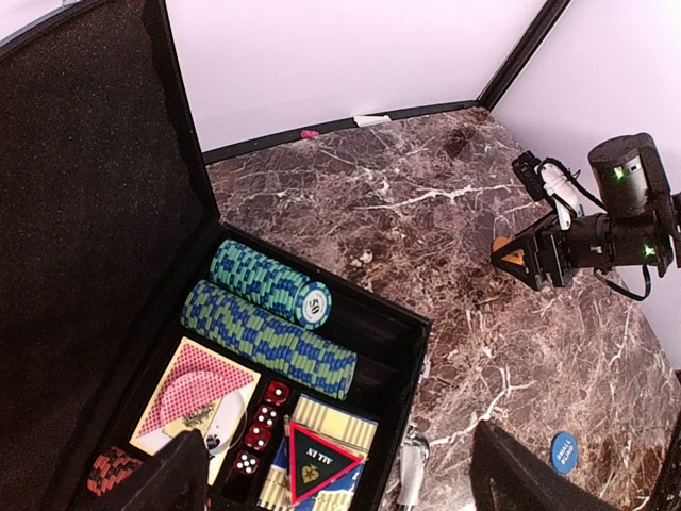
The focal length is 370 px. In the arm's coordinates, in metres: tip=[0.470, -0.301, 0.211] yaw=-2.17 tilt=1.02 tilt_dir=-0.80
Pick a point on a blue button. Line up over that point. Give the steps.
Blue button: pixel (564, 447)
Spot straight below the gripper: (264, 458)
Gap right in the image ~ 0.331 m
Gap up in the image ~ -0.018 m, ignoring height (the point only appears above the landing spot because of the viewpoint)
Image right, in the arm's axes = (cos(yaw), sin(yaw)) = (cos(-2.17), sin(-2.17)) = (-0.564, -0.826)
Image up, in the arm's axes = (-sin(yaw), cos(yaw)) = (0.826, -0.564)
Move = gap right * image right + gap up * image up = 0.331 * (-0.564, -0.826) + (-0.018) * (0.826, -0.564) = (-0.202, -0.263) m
Goal = tip + move = (0.470, -0.301) + (-0.202, -0.263) = (0.268, -0.564) m
Distance to move = sqrt((-0.202)**2 + (-0.263)**2) = 0.332 m
Lined up before the move (within 0.02 m)? 0.332 >= 0.02, so no
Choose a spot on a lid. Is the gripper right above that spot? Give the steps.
Lid: pixel (108, 199)
Spot straight below the gripper: (264, 458)
Gap right in the image ~ -0.118 m
Gap up in the image ~ 0.124 m
Image right, in the arm's axes = (cos(yaw), sin(yaw)) = (cos(-2.17), sin(-2.17)) = (-0.564, -0.826)
Image up, in the arm's axes = (-sin(yaw), cos(yaw)) = (0.826, -0.564)
Move = gap right * image right + gap up * image up = -0.118 * (-0.564, -0.826) + 0.124 * (0.826, -0.564) = (0.169, 0.028) m
Goal = tip + move = (0.470, -0.301) + (0.169, 0.028) = (0.639, -0.273) m
Distance to move = sqrt(0.169**2 + 0.028**2) = 0.171 m
Lined up (within 0.02 m)? 0.171 >= 0.02, so no
